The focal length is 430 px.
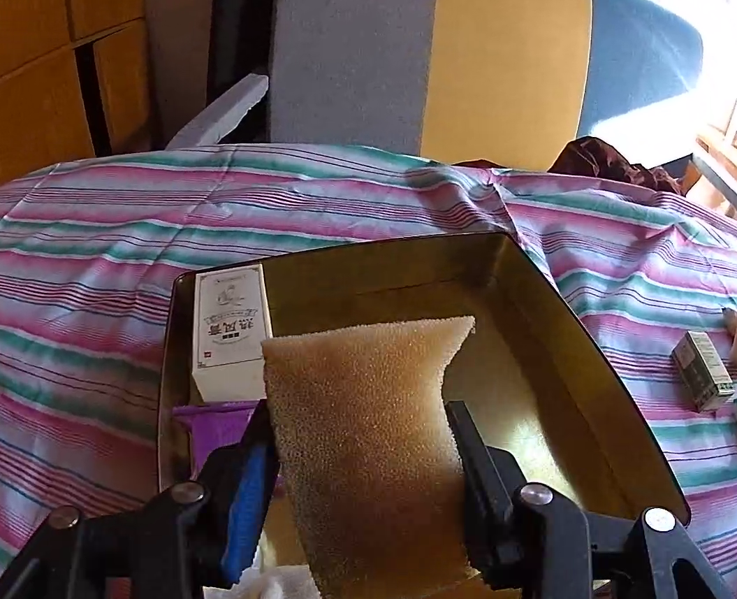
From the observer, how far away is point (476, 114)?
0.920 metres

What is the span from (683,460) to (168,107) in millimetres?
1544

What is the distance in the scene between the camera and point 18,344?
0.299 meters

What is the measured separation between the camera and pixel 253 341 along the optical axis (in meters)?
0.258

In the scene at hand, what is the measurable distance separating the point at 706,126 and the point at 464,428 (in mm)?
1618

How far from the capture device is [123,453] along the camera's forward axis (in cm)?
24.6

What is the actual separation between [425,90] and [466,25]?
0.620 feet

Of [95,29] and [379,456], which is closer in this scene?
[379,456]

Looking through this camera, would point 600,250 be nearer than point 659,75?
Yes

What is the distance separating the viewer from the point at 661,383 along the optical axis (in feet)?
1.009

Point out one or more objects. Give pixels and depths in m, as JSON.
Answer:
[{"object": "tan sponge", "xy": [364, 437], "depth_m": 0.095}, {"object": "purple packet", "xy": [213, 427], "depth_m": 0.230}, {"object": "gold-lined tray", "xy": [560, 368], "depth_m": 0.306}, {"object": "white box", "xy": [230, 340], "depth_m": 0.260}]

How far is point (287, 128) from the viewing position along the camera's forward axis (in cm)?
98.8

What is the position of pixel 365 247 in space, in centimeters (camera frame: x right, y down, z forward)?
(-0.2, -4.1, 33.6)

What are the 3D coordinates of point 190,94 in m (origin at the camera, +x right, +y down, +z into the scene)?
(-0.578, -0.668, 1.201)

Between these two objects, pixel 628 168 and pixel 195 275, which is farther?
pixel 628 168

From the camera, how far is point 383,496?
0.280 feet

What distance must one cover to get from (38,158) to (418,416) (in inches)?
42.10

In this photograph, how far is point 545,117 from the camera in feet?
2.960
